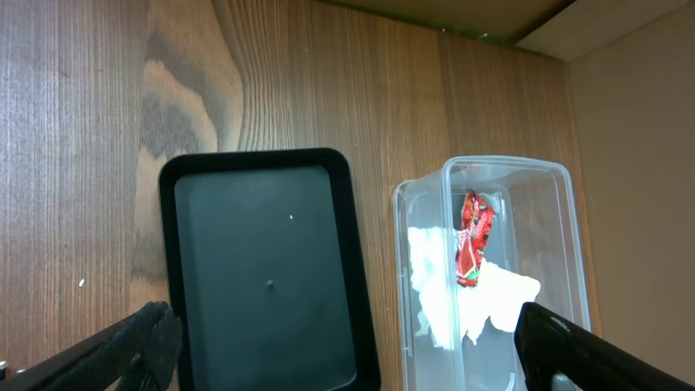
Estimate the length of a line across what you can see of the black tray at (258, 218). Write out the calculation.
Physical size ≈ 19.8 cm
Edges: (170, 284), (362, 264)
Apparent size = √((362 − 170)² + (284 − 264)²) = 193 px
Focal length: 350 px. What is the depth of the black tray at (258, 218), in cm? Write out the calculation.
Distance from the camera = focal length × physical size / apparent size = 350 × 19.8 / 193 = 35.9 cm
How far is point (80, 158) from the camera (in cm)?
32.7
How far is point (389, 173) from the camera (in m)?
0.446
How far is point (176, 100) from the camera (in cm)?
36.5
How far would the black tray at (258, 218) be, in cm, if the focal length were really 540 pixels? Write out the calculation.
Distance from the camera = focal length × physical size / apparent size = 540 × 19.8 / 193 = 55.4 cm
